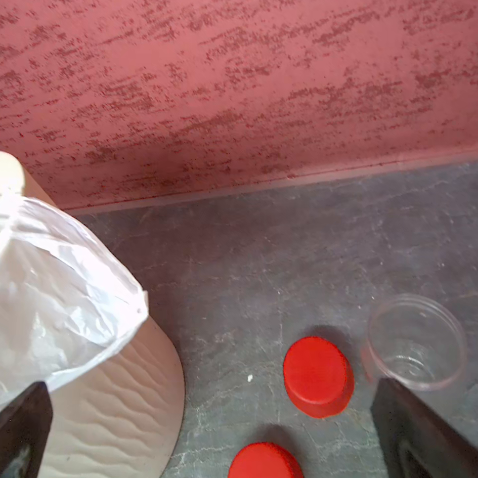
> The white plastic bag at (54, 309) doesn't move, so does the red lid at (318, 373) have to travel farther from the camera or closer to the camera to get to it?
closer
> Which side of the image would the red lid move toward on its way to the white plastic bag at (54, 309), the left or the right?
left
> Is a finger opening of 8.4 centimeters wide enough for the red lid? Yes or no?
Yes.
